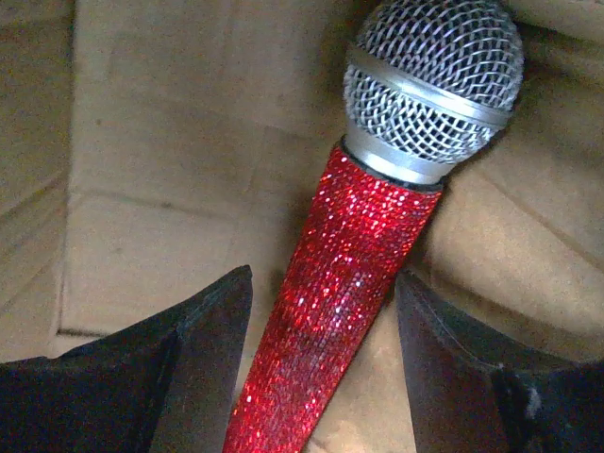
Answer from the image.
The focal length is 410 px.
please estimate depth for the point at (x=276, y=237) 16.4 centimeters
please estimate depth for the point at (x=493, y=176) 11.6 centimeters
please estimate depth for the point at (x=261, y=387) 15.6 centimeters
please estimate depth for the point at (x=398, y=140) 10.7 centimeters
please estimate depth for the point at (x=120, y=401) 6.3 centimeters
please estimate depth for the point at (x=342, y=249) 12.7 centimeters
